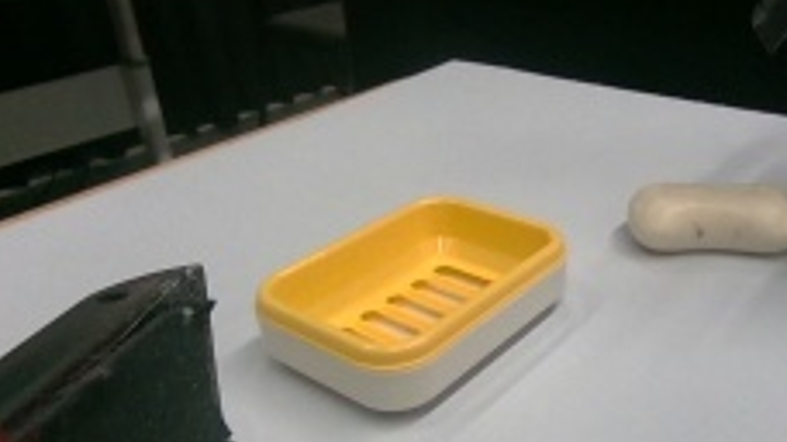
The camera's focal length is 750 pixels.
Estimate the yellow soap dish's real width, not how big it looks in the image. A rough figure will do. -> Roughly 14 centimetres
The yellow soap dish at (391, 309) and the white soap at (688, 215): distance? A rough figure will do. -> Roughly 16 centimetres
